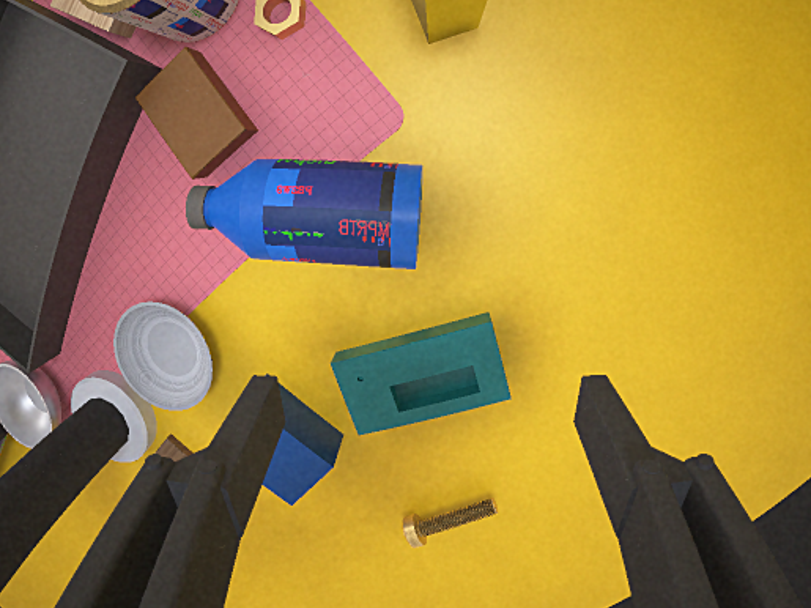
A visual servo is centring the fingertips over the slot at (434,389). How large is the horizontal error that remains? Around 9 centimeters.
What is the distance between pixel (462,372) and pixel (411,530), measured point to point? Around 15 centimeters.
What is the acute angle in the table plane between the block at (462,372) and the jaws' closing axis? Around 16 degrees.
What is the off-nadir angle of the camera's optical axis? Around 18 degrees.
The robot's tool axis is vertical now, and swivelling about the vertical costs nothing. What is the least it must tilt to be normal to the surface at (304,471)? Around 0 degrees.
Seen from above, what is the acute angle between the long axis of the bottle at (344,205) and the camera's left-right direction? Around 3 degrees.
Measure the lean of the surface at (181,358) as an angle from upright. Around 90 degrees.
